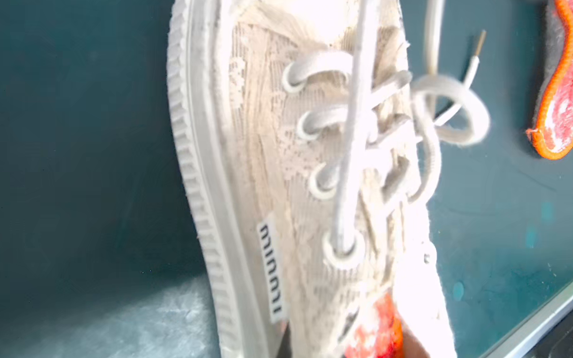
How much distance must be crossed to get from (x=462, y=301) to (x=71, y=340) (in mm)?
219

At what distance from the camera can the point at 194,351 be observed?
150 mm

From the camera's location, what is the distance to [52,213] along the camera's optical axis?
12.8cm

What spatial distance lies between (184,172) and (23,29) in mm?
75

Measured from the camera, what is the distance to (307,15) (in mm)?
104

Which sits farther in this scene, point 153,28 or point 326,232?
point 153,28

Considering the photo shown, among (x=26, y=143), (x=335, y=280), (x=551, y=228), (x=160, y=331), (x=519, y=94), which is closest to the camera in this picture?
(x=335, y=280)

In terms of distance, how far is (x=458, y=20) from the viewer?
198 mm

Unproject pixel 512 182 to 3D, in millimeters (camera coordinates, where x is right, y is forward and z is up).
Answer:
(169, 226, -3)

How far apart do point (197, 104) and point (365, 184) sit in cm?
6.1

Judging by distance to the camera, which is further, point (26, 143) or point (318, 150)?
point (26, 143)

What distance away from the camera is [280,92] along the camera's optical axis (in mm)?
97

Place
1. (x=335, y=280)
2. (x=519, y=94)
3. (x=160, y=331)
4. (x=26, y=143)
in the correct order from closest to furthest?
(x=335, y=280) → (x=26, y=143) → (x=160, y=331) → (x=519, y=94)

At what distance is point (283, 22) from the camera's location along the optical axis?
0.338ft

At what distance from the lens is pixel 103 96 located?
0.131 metres

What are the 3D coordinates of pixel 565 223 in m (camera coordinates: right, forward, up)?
(0.239, 0.255, -0.036)

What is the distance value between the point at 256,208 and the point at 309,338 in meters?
0.037

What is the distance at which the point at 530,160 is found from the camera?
23.3 centimetres

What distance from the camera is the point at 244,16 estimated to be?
4.08 inches

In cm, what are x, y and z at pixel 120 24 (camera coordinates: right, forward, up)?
(-6.6, 13.1, 5.8)

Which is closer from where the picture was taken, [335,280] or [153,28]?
[335,280]

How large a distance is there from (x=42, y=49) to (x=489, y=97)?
0.250 m

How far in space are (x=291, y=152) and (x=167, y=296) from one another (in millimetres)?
93
